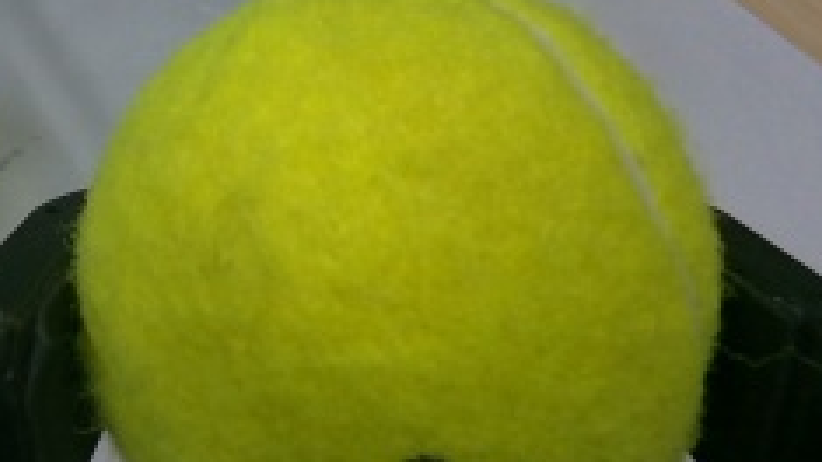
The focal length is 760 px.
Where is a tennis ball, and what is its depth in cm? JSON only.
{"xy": [397, 243], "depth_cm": 6.0}
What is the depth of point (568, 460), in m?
0.064
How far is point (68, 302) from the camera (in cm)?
7.8
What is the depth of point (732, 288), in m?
0.078
